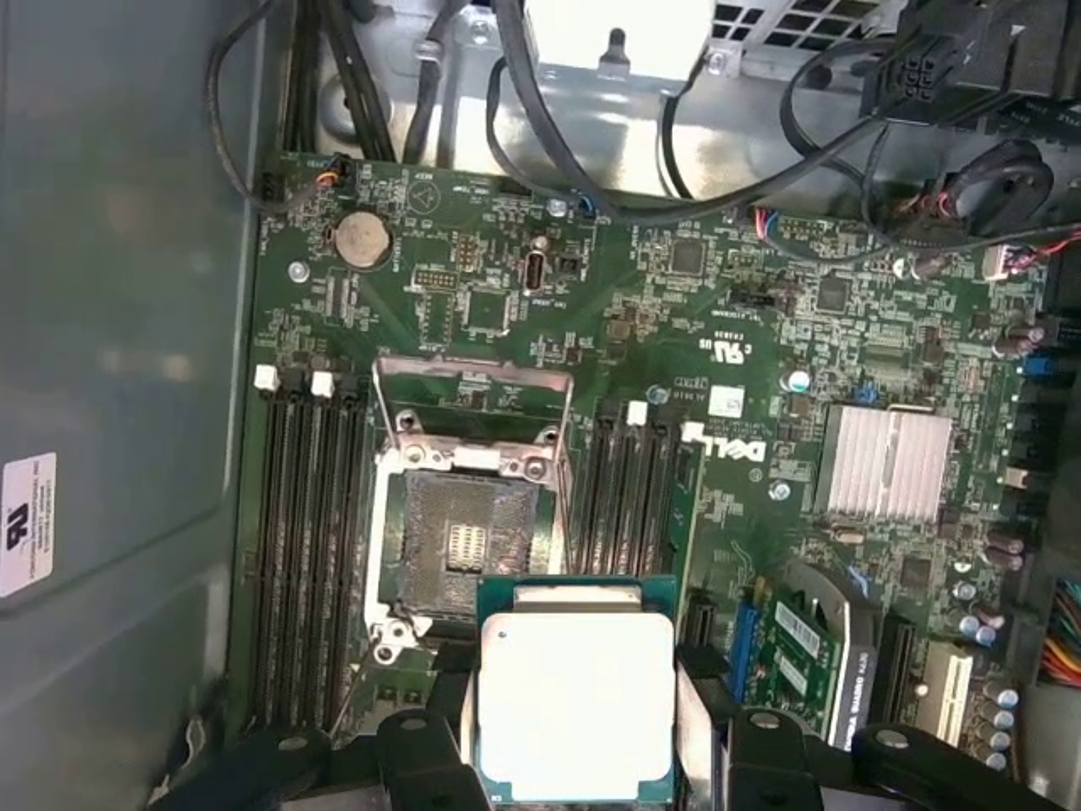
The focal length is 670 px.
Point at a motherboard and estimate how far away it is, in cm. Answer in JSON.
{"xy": [678, 337], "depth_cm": 26.1}
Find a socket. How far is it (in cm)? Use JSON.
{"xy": [455, 543], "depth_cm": 26.4}
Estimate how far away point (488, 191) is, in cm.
25.4
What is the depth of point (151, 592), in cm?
21.0
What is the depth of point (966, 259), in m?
0.260
